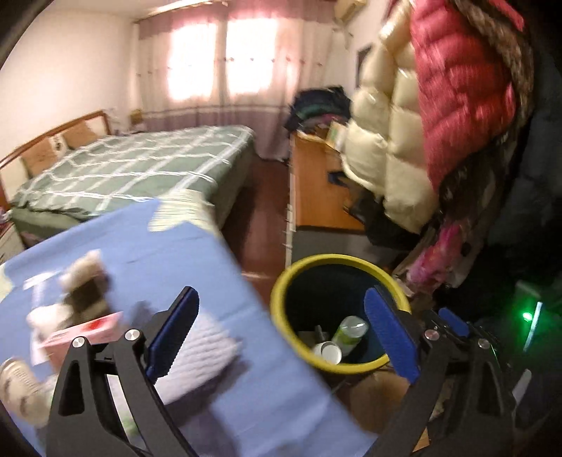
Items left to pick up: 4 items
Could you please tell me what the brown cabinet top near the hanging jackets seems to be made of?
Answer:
Wood, it seems
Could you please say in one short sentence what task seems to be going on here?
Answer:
The gripper seems to be clearing items off the table and into the bin.
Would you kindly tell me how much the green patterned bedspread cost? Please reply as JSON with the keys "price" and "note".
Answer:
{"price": null, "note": "The price can't be told from the photo."}
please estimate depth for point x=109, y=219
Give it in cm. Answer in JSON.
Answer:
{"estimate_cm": 35}
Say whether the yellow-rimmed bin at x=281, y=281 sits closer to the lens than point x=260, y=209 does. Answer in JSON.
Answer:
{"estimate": true}
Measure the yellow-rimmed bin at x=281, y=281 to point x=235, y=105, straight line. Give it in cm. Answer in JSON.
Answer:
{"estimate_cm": 297}
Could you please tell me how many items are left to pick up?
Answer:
4 items
